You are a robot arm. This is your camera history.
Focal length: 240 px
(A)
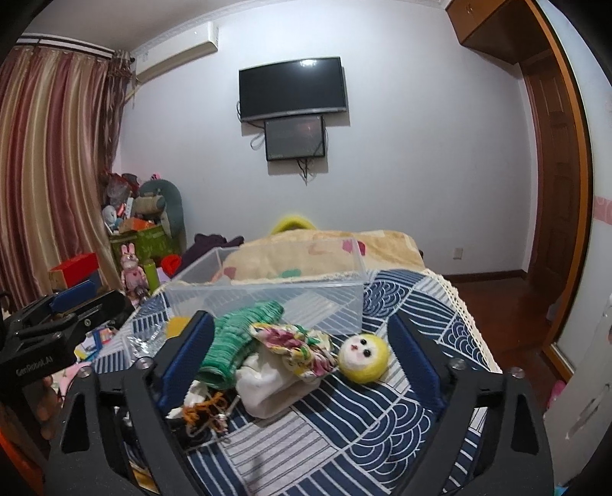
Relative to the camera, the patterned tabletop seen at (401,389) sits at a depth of 0.174 metres.
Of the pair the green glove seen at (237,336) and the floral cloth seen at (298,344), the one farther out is the green glove.
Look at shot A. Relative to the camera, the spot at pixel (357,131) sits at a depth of 1.417 metres.
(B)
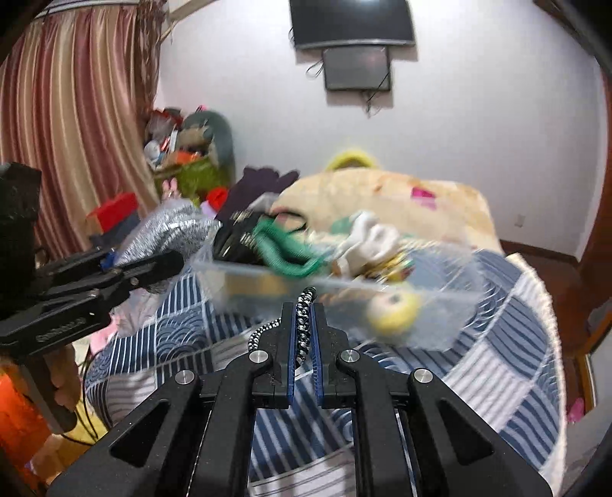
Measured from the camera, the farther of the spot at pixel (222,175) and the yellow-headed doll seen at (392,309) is the spot at pixel (222,175).
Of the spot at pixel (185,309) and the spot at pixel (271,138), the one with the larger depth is the spot at pixel (271,138).
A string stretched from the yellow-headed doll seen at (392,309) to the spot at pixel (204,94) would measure 2.011 metres.
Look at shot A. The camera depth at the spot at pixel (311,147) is 1.428 metres.
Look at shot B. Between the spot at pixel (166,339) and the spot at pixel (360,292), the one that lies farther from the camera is the spot at pixel (166,339).
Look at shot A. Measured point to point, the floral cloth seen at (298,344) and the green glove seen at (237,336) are 0.064 metres apart.
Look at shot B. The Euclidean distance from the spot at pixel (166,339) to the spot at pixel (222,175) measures 1.654 metres.
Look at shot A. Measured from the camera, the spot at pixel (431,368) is 0.067 metres away.
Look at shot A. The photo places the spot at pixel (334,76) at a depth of 1.251 metres.
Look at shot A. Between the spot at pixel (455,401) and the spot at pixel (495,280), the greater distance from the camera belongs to the spot at pixel (495,280).
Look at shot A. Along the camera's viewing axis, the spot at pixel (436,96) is 1.226 metres out.
